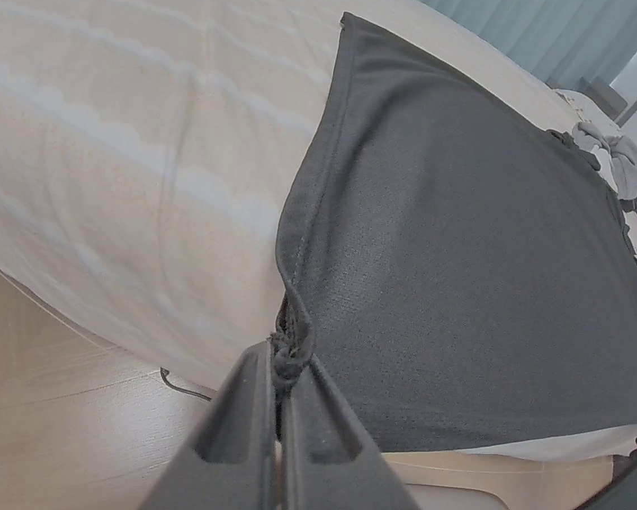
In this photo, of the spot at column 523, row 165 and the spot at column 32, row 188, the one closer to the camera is the spot at column 32, row 188.
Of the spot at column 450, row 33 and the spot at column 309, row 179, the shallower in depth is the spot at column 309, row 179.
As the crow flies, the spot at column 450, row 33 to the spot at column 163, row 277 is 93cm.
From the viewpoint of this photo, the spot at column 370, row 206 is 16cm away.
